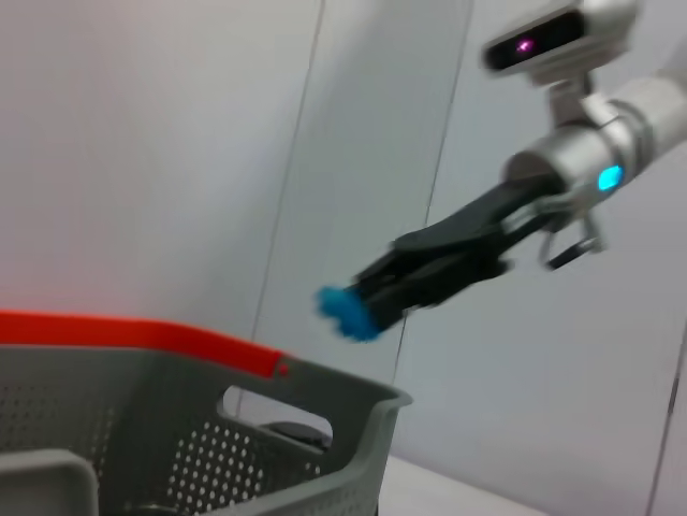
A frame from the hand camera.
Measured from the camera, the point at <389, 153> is 0.87 m away.
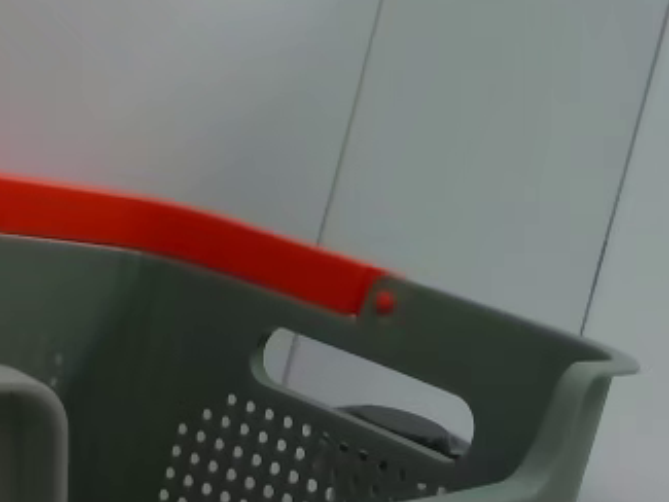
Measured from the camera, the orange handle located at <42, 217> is 0.52 m away.
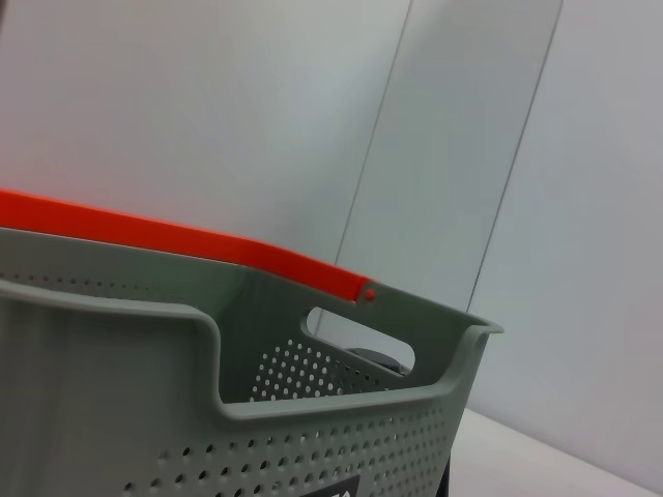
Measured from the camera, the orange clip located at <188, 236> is 0.51 m away.
